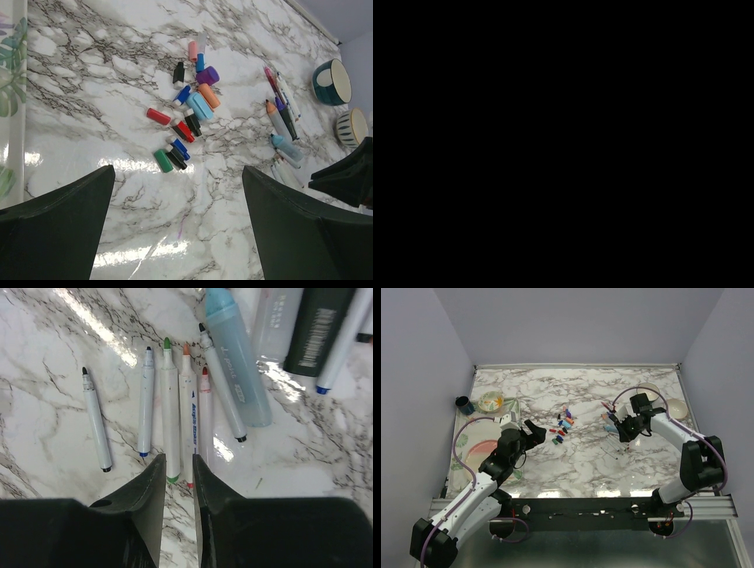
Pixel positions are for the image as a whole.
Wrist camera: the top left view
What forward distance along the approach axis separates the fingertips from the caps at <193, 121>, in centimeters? Around 15.0 centimeters
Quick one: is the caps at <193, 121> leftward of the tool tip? Nope
